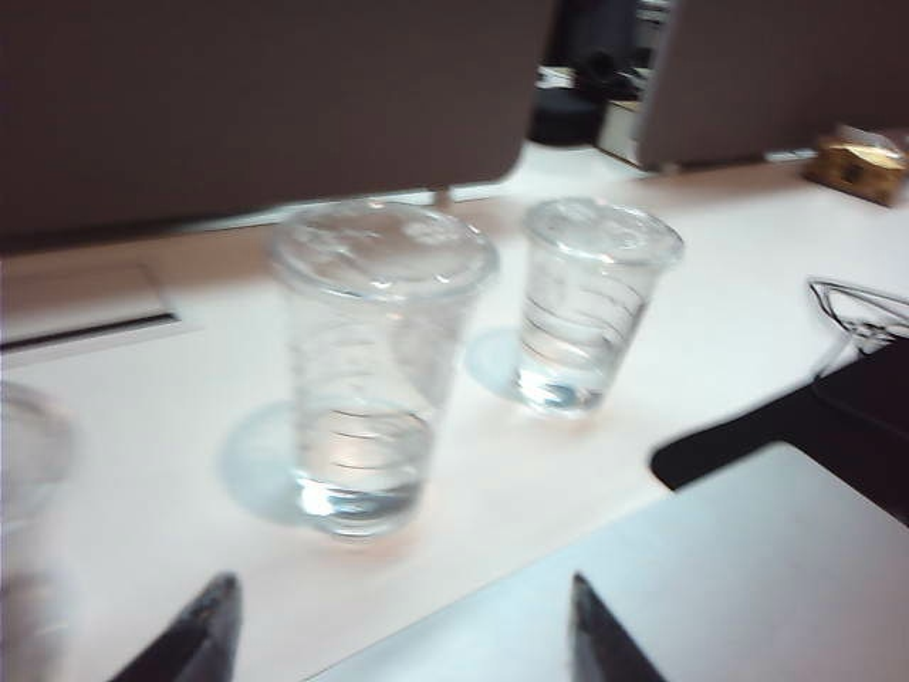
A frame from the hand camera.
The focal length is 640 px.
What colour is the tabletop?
The tabletop is white.

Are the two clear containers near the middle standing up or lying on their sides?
They are both standing upright.

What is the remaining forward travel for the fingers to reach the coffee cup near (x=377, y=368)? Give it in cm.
About 15.7 cm, forward only.

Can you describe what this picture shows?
Clear plastic cups stand on a desk in front of dark panels, with a silvery flat object and two dark gripper tips in the foreground.

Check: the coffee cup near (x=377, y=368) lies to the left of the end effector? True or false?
True.

